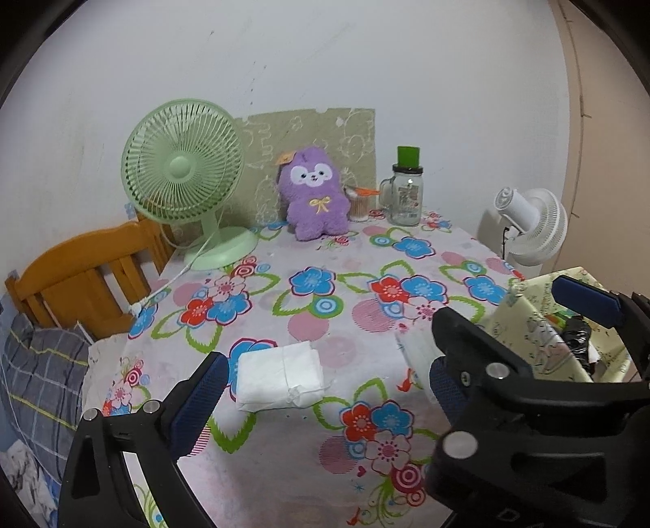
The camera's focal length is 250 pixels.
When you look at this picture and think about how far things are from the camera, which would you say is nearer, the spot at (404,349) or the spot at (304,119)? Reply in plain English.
Should be the spot at (404,349).

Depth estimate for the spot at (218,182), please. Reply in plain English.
It's about 36.1 cm away.

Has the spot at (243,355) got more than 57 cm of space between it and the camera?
No

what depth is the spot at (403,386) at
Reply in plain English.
Around 23.8 cm.

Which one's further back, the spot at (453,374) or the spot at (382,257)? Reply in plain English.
The spot at (382,257).

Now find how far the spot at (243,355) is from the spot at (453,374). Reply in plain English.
Roughly 23.8 cm in a straight line.

